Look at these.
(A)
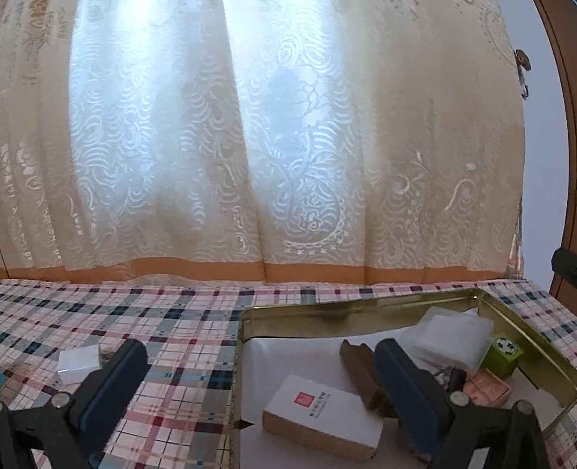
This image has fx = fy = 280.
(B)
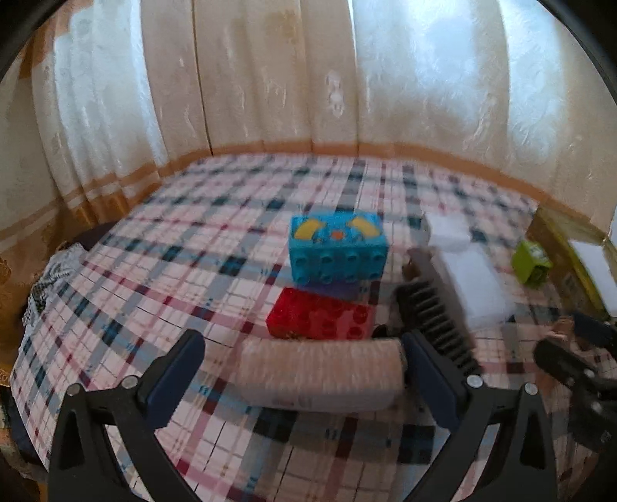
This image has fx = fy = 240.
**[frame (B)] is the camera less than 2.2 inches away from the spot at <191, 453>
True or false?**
False

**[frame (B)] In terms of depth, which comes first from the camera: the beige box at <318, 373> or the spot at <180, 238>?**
The beige box at <318, 373>

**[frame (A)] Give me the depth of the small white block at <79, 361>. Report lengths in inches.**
Roughly 7.1 inches

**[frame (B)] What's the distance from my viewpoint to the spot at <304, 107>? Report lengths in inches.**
Roughly 13.8 inches

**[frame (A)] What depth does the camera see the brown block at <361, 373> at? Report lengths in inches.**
Roughly 7.0 inches

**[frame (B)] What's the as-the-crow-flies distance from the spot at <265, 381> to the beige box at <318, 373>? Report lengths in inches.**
Roughly 0.9 inches

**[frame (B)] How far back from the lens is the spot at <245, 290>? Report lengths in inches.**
Roughly 7.4 inches

